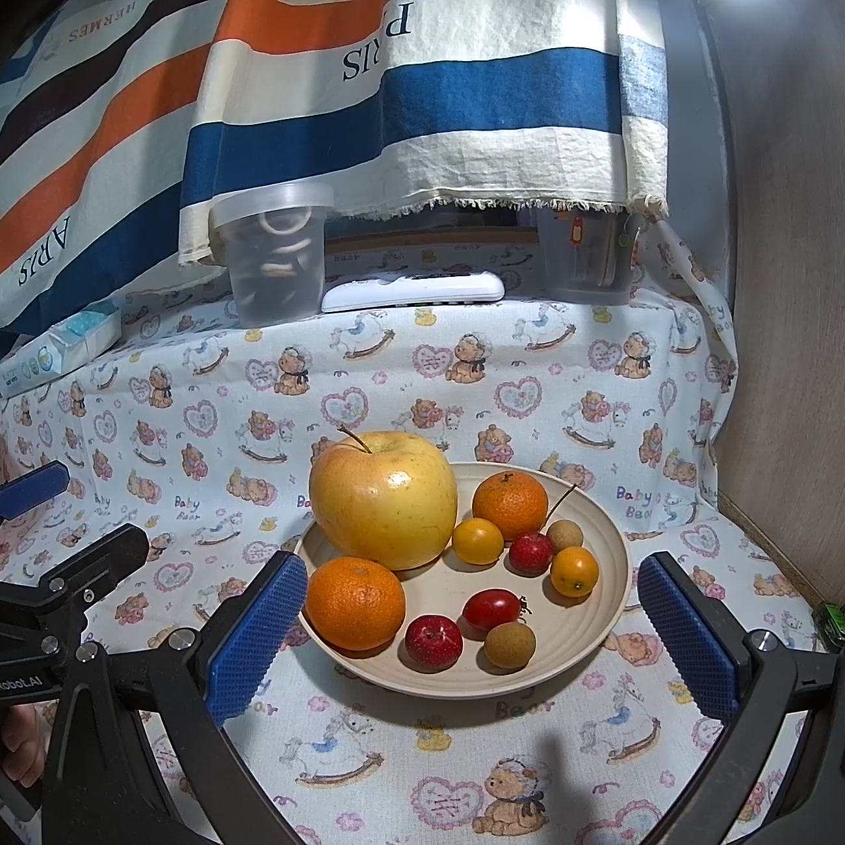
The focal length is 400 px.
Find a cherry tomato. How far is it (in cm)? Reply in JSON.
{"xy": [489, 608], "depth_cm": 18.4}
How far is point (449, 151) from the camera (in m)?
0.208
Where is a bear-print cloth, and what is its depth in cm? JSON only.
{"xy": [193, 432], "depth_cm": 28.1}
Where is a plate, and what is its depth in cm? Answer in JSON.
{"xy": [569, 629], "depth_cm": 18.8}
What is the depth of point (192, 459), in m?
0.289
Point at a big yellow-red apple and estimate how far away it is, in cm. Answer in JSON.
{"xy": [384, 503], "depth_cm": 20.1}
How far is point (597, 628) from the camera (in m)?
0.175
